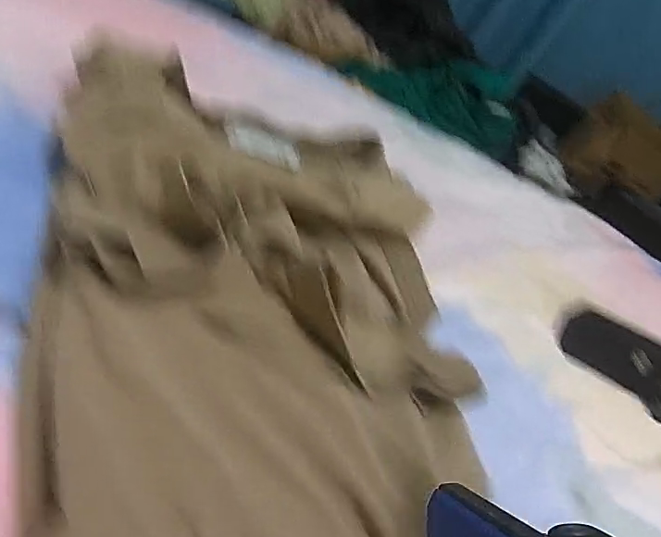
I'm checking: the spot at pixel (629, 452) further than 0.98 m from the camera? Yes or no?
No
What's the range from the camera to the spot at pixel (399, 0), in m?
1.46 m
The spot at pixel (584, 481) is how far from the camera, in m?
0.50 m
Tell me whether the spot at pixel (589, 181) is closer to the camera than the spot at pixel (408, 104). Yes or no?
No
Give me the direct distance from the spot at pixel (589, 181) to the spot at pixel (584, 481). (in m)
1.45 m
Need the farther of the spot at pixel (410, 10) and the spot at pixel (583, 142) from the camera.
The spot at pixel (583, 142)
Checking: how far is the spot at pixel (629, 452) from the spot at pixel (399, 0), in m?
1.17 m
